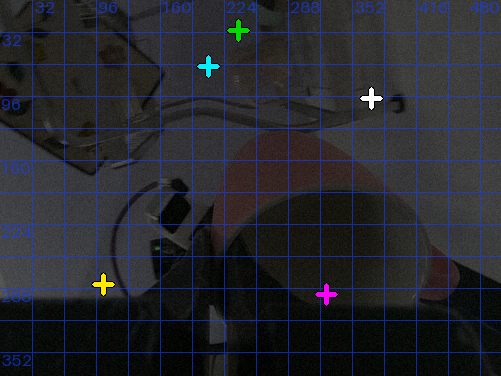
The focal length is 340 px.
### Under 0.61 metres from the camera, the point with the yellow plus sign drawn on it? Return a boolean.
False

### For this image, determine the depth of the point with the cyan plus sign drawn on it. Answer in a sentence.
I'd estimate 0.840 metres.

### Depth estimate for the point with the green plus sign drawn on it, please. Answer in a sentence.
The depth is 0.833 metres.

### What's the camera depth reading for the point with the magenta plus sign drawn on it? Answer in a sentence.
The depth is 0.161 metres.

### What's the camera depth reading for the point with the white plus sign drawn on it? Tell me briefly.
Close to 0.495 metres.

